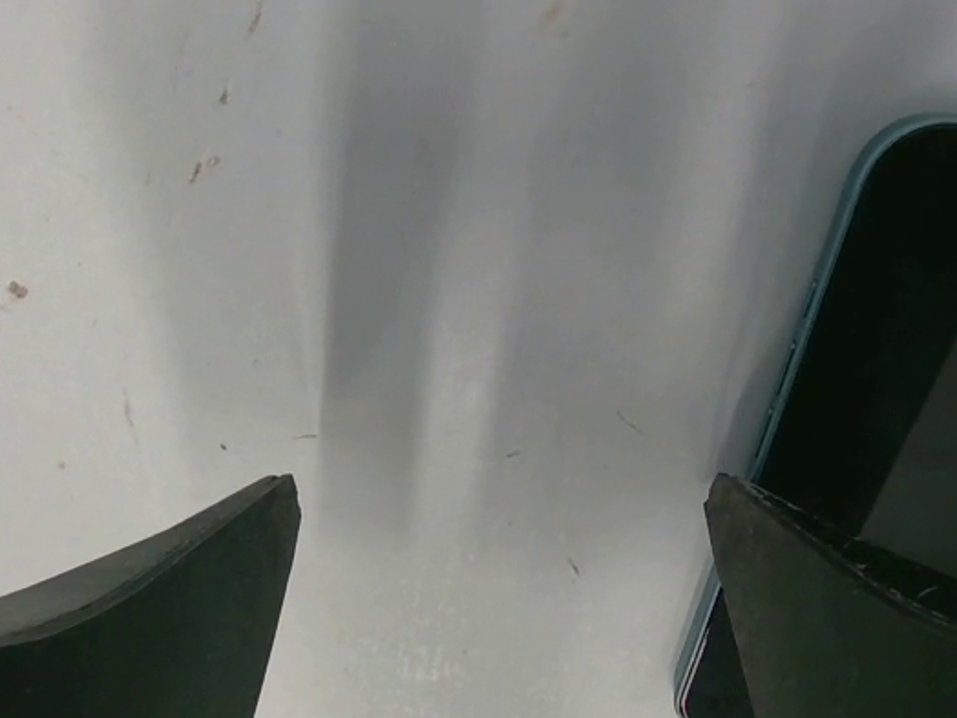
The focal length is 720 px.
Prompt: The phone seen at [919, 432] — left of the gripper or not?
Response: No.

